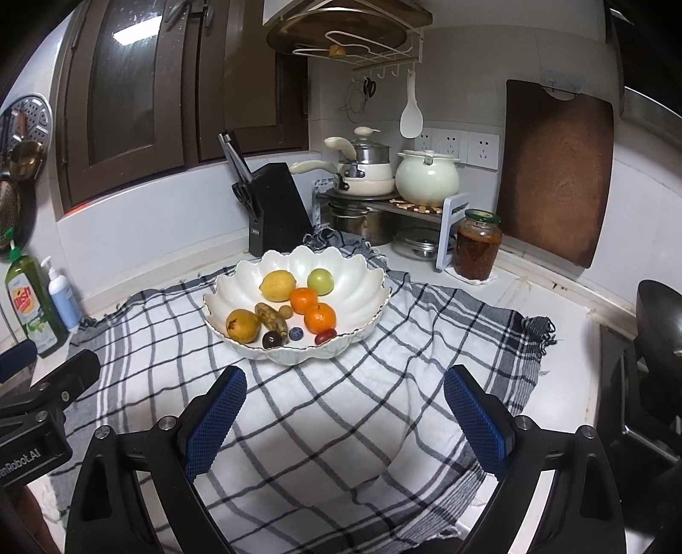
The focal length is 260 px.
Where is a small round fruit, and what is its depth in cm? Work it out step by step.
Location: (320, 279)
Edges: (310, 273), (332, 290)
Span in the image = sqrt((332 - 310)^2 + (290 - 273)^2) = 28 px
Real span: about 4.9 cm
Depth = focal length * real span / span in the image = 260 * 4.9 / 28 = 45.5 cm
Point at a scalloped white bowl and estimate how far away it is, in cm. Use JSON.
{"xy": [358, 297], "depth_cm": 44.9}
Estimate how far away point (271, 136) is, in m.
0.668
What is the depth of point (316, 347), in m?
0.287
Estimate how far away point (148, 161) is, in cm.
43.8
